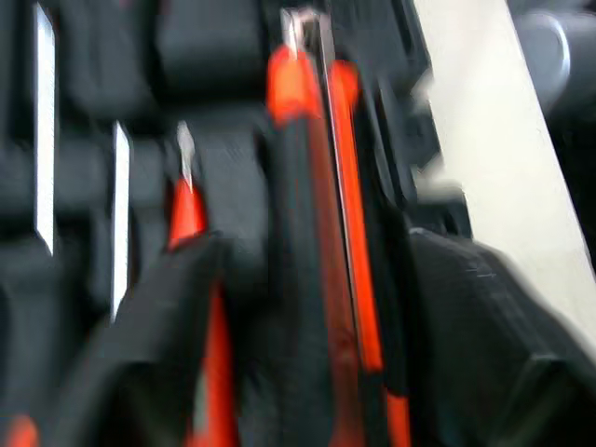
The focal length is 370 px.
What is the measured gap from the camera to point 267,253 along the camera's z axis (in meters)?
0.10

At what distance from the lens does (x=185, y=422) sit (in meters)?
0.07

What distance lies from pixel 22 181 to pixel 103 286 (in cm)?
3.9

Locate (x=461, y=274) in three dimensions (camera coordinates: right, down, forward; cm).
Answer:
(3.1, 0.9, 7.0)

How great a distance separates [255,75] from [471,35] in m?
0.12

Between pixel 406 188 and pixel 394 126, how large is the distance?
0.02 m

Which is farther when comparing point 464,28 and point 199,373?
point 464,28

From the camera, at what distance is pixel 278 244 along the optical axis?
0.09 meters

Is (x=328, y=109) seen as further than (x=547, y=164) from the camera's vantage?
No

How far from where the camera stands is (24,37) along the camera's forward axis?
0.385ft

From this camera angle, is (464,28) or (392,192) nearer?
(392,192)

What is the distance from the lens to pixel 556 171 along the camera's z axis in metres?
0.15

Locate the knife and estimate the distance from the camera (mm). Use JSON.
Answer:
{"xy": [326, 234], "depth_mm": 84}

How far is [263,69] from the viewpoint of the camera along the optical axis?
118 mm

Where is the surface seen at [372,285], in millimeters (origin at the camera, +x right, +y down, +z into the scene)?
(17, 14, 87)

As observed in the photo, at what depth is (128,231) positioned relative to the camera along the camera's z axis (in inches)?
4.17

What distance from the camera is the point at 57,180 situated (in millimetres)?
107
